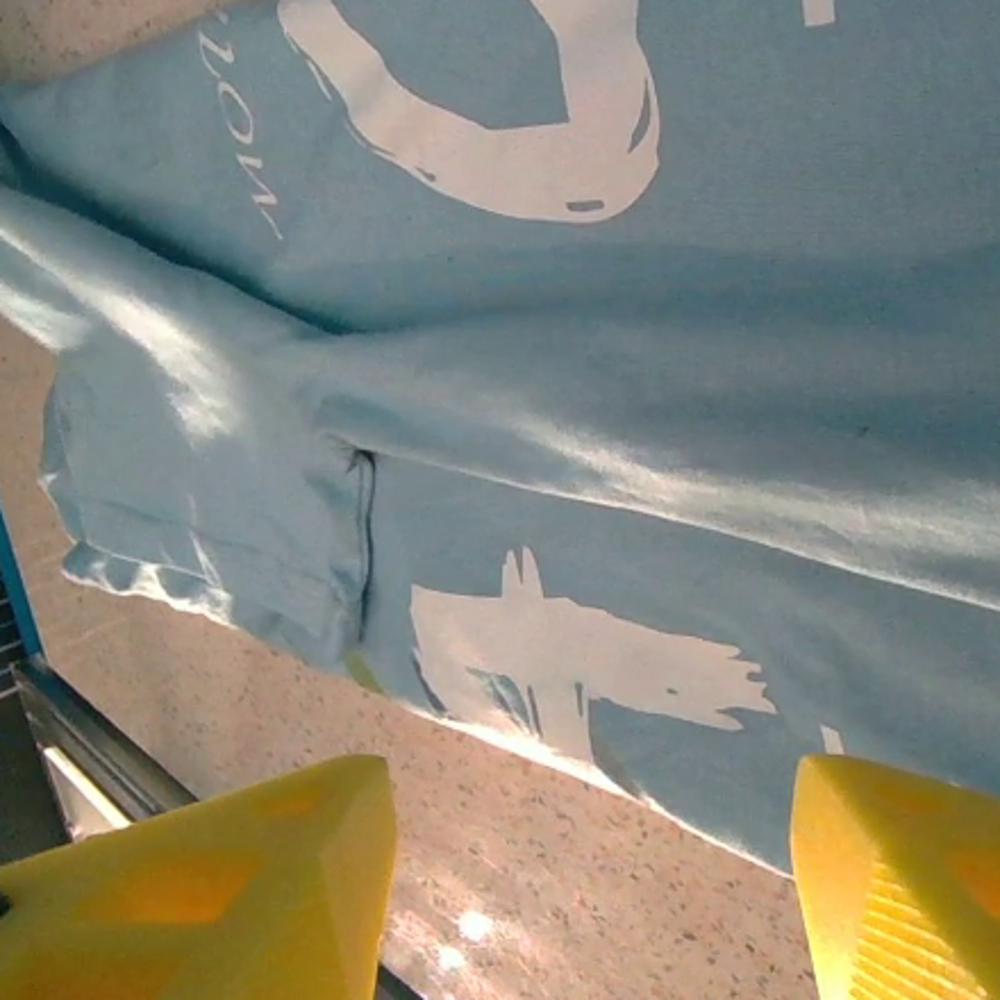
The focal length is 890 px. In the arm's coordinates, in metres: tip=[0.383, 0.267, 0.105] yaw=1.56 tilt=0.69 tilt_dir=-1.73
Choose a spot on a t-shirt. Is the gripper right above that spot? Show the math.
T-shirt: at (871, 364)
Spot straight below the gripper: (915, 513)
Error right in the picture ≈ -0.010 m
Error up in the picture ≈ 0.026 m
Picture right, in the arm's axes = (cos(yaw), sin(yaw)) = (cos(1.56), sin(1.56)) = (0.011, 1.000)
Picture up, in the arm's axes = (-sin(yaw), cos(yaw)) = (-1.000, 0.011)
Move = error right × picture right + error up × picture up = -0.010 × (0.011, 1.000) + 0.026 × (-1.000, 0.011) = (-0.026, -0.010) m
New position = tip + move = (0.383, 0.267) + (-0.026, -0.010) = (0.357, 0.257) m
Distance to move = √((-0.026)² + (-0.010)²) = 0.028 m
Lined up (within 0.02 m)? 0.028 ≥ 0.02, so no
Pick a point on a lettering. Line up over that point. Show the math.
Lettering: at (507, 48)
Spot straight below the gripper: (915, 513)
Error right in the picture ≈ -0.093 m
Error up in the picture ≈ 0.081 m
Picture right, in the arm's axes = (cos(yaw), sin(yaw)) = (cos(1.56), sin(1.56)) = (0.011, 1.000)
Picture up, in the arm's axes = (-sin(yaw), cos(yaw)) = (-1.000, 0.011)
Move = error right × picture right + error up × picture up = -0.093 × (0.011, 1.000) + 0.081 × (-1.000, 0.011) = (-0.082, -0.092) m
New position = tip + move = (0.383, 0.267) + (-0.082, -0.092) = (0.301, 0.175) m
Distance to move = √((-0.082)² + (-0.092)²) = 0.123 m
Lined up before moving (within 0.02 m)? 0.123 ≥ 0.02, so no
